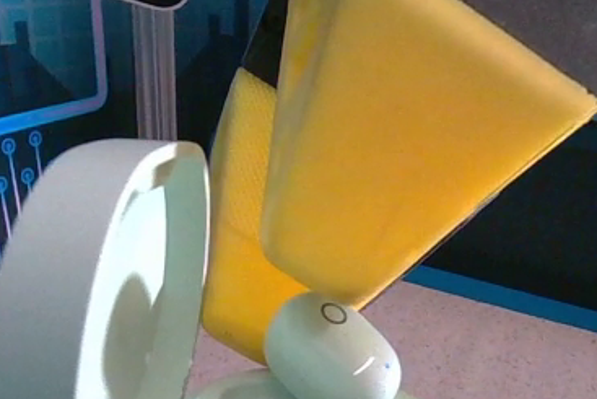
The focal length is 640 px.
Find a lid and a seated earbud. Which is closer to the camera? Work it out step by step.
Lid: pixel (77, 245), depth: about 4.8 cm
Seated earbud: pixel (327, 355), depth: about 8.3 cm
Compare the depths: 4.8 < 8.3
Answer: lid
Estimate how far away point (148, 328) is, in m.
0.094
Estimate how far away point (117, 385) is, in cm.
8.3
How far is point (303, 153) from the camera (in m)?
0.074
